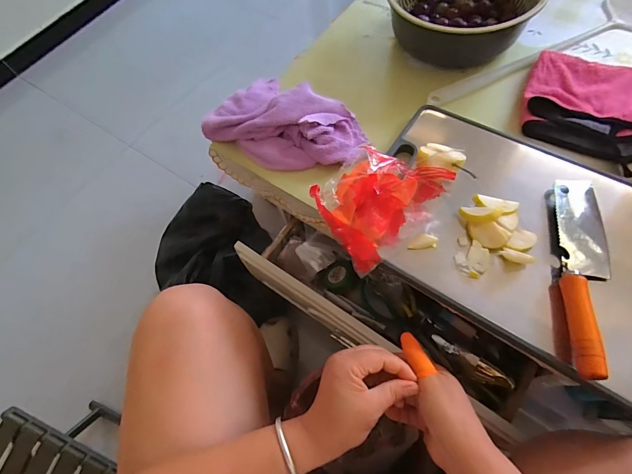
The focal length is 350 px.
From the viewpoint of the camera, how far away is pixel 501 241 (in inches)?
14.87

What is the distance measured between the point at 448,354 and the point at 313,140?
436 millimetres

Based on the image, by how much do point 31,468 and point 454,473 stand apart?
0.669m

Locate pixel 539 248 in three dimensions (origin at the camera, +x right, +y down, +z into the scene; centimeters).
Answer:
(25.9, 1.3, 40.1)

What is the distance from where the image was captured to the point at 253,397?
43.3 cm

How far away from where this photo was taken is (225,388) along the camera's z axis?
0.404 meters

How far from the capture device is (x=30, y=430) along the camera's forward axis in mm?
588

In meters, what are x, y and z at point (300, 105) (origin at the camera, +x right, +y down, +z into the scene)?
(-0.021, -0.179, 0.473)

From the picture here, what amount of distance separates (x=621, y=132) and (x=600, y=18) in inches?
9.58

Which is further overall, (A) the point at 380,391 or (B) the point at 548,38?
(B) the point at 548,38

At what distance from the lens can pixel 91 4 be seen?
5.391ft

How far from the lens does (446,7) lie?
1.862 ft

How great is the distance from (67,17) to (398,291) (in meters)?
1.917

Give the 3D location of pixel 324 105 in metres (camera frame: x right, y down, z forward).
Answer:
(0.012, -0.182, 0.478)

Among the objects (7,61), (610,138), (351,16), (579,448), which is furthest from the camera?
(7,61)

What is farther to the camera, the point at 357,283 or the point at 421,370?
the point at 357,283

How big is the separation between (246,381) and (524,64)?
1.959 ft

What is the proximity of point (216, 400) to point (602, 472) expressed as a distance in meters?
0.377

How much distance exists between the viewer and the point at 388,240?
39.7 centimetres

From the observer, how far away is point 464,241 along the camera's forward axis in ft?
1.285

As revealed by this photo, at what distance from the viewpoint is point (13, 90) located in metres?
1.522

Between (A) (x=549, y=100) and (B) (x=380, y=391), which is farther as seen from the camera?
(A) (x=549, y=100)

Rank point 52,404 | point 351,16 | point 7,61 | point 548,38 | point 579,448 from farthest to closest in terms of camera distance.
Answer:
1. point 7,61
2. point 52,404
3. point 351,16
4. point 548,38
5. point 579,448
